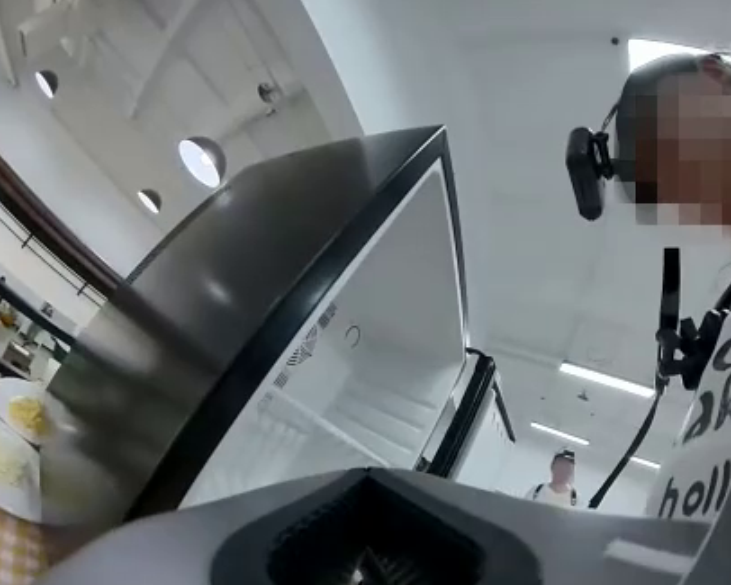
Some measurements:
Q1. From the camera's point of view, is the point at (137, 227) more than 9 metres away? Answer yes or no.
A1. No.

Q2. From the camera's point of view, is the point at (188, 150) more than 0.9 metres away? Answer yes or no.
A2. Yes.

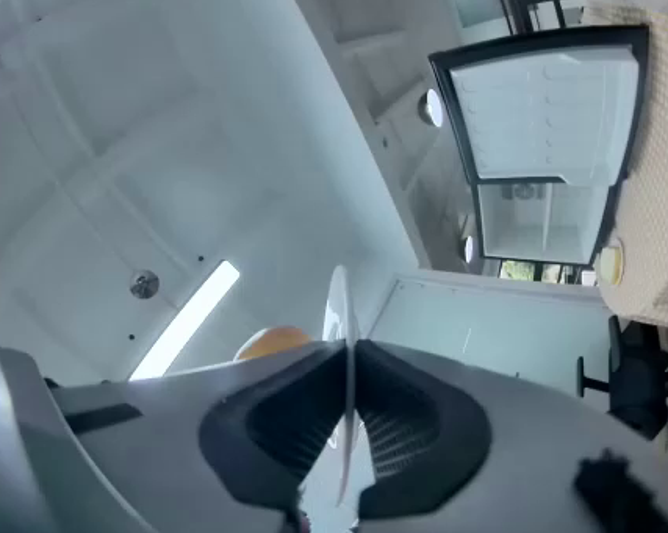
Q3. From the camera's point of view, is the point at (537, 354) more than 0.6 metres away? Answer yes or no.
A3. Yes.

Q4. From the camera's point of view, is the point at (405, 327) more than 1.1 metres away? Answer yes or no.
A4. Yes.

